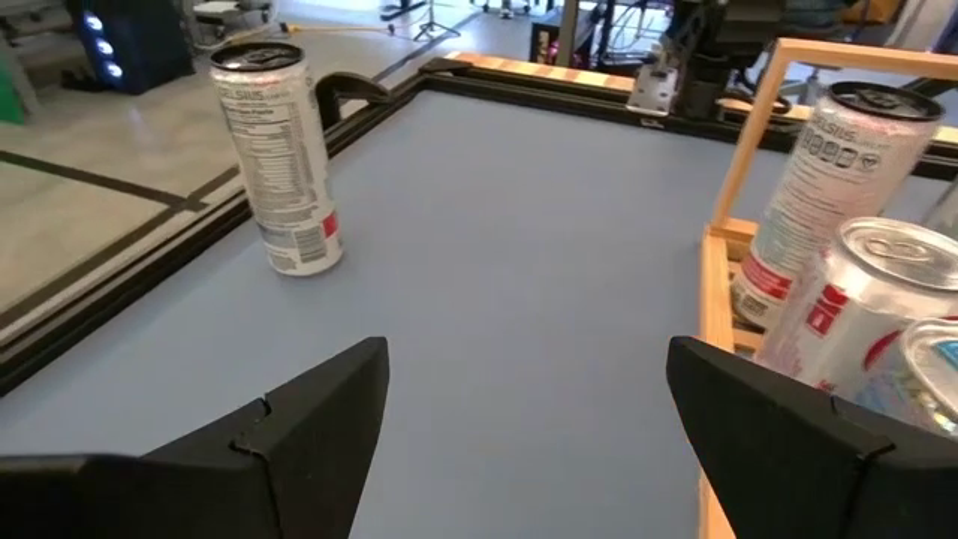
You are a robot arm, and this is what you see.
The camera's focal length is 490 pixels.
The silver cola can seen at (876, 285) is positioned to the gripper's right.
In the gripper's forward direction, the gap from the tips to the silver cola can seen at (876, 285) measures 10 cm.
